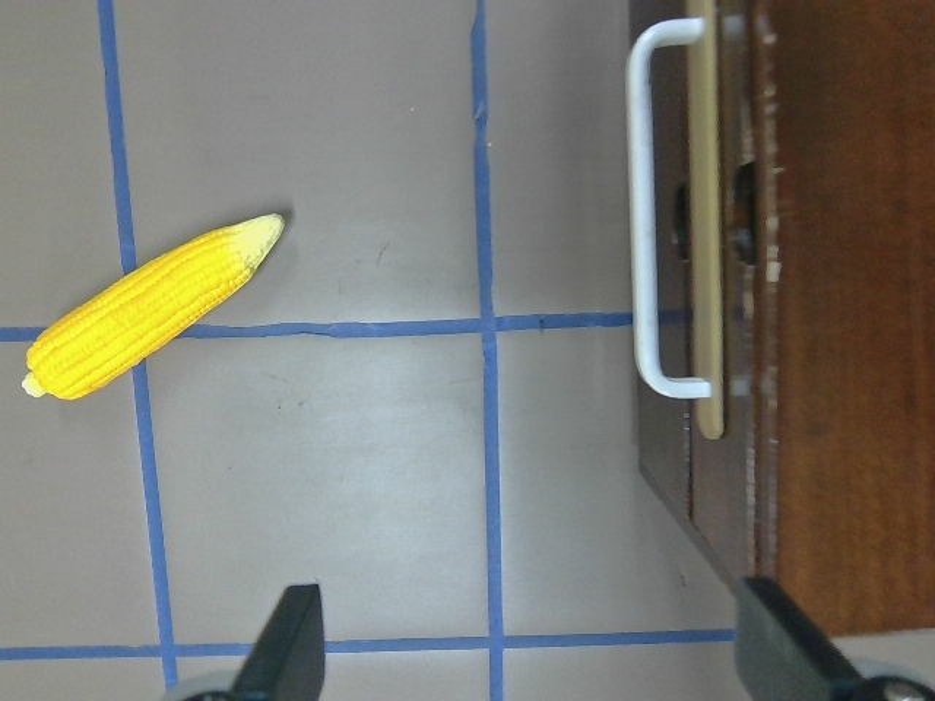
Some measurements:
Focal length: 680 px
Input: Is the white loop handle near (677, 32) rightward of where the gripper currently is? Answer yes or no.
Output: Yes.
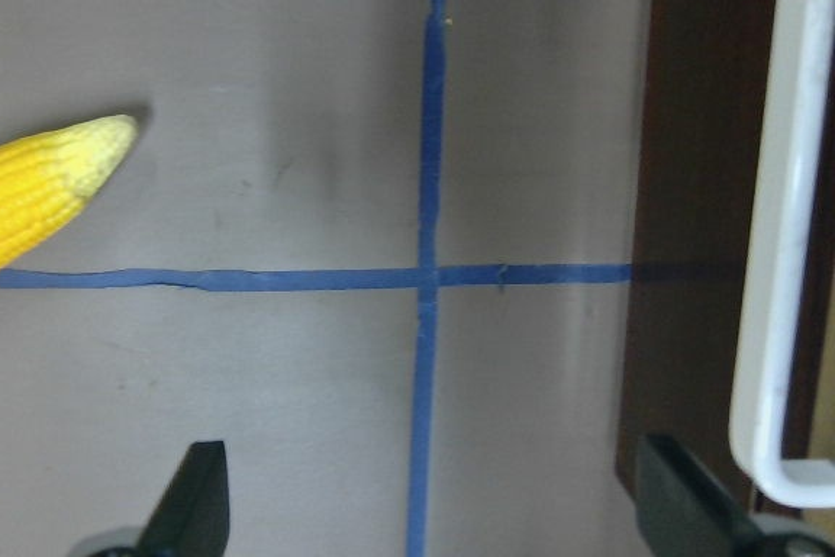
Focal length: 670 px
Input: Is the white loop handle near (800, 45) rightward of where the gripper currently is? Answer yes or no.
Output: Yes.
